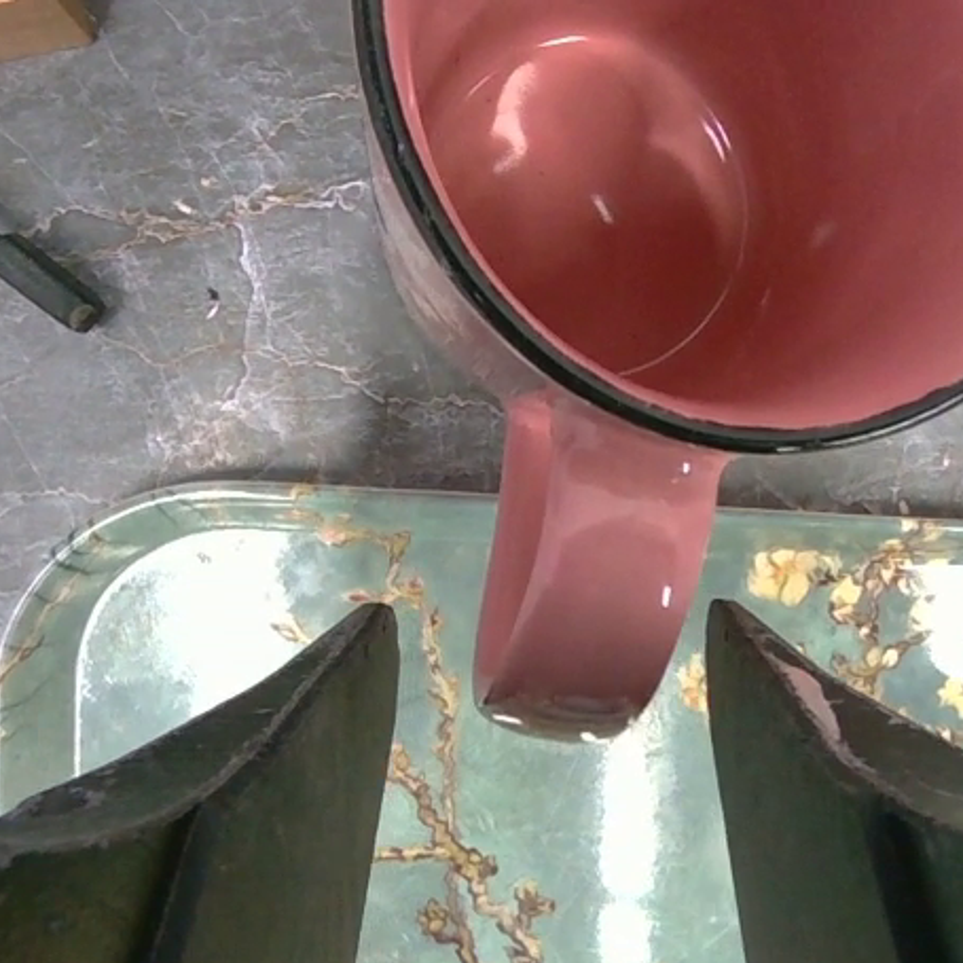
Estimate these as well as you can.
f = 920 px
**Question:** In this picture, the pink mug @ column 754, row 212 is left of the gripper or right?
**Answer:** Confirmed: right.

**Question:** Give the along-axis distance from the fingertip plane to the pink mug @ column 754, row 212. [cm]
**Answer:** About 9 cm, forward only.

